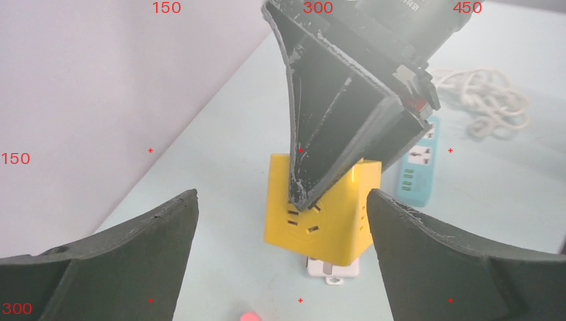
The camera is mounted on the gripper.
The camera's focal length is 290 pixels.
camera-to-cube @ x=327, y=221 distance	16 cm
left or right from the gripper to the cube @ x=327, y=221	right
